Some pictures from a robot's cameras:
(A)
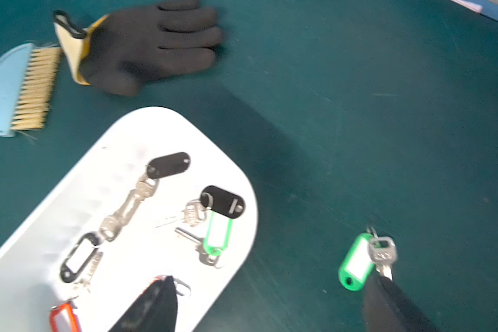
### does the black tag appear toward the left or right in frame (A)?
left

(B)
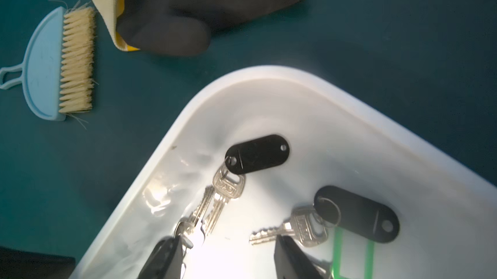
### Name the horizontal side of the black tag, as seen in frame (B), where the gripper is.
left

